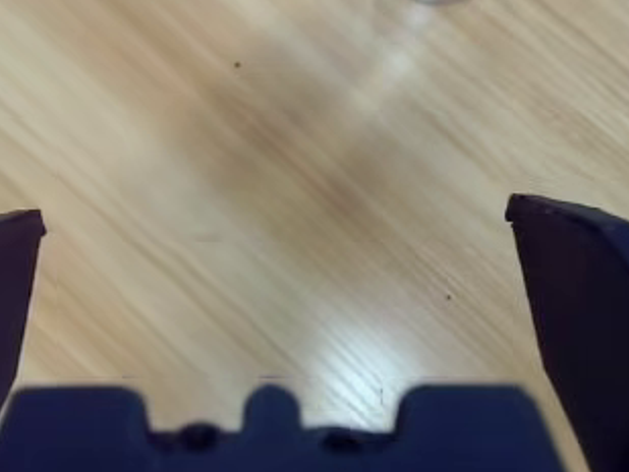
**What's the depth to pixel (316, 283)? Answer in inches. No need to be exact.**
12in

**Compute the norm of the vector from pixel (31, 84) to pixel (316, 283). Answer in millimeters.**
183mm

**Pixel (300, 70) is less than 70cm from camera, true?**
Yes

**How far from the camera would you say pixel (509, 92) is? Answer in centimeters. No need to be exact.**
32cm

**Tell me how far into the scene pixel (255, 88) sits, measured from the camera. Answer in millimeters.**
314mm

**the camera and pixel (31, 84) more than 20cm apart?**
Yes

